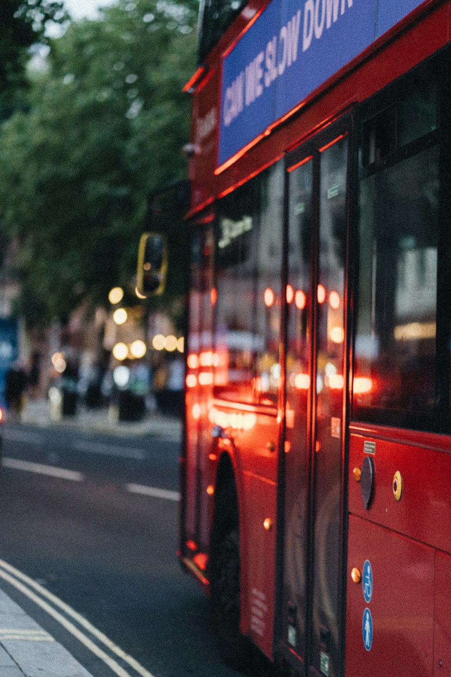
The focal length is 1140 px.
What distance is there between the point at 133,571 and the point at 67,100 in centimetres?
2450

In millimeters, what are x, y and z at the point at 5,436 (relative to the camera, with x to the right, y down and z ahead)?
(-5264, 2333, 27203)

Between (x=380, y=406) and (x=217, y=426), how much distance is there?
284cm

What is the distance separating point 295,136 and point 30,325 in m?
54.9

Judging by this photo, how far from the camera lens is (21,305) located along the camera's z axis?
58.3m

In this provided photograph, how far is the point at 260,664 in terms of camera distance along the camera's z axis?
639 centimetres

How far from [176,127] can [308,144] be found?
23504 mm

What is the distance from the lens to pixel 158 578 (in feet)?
29.6

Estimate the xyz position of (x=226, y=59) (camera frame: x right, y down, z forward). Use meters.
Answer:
(0.01, -1.67, 6.84)

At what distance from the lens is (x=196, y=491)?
7527 millimetres

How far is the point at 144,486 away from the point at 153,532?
4.36 metres

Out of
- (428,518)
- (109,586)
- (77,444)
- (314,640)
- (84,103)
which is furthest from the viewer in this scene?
(84,103)

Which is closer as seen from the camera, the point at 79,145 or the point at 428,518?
the point at 428,518

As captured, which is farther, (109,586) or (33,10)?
(33,10)

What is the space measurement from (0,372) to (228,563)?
32.7 m

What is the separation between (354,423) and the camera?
4.21 m

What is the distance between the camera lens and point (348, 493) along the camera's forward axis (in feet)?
13.9

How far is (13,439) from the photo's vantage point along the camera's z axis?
25.9m

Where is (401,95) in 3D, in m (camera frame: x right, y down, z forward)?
(0.60, -0.83, 3.87)

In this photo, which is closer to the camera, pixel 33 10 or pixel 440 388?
pixel 440 388

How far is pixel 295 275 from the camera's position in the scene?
519cm

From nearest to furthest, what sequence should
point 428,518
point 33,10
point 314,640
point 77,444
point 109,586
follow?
1. point 428,518
2. point 314,640
3. point 109,586
4. point 33,10
5. point 77,444

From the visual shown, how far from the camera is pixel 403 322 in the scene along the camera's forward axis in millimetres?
3824
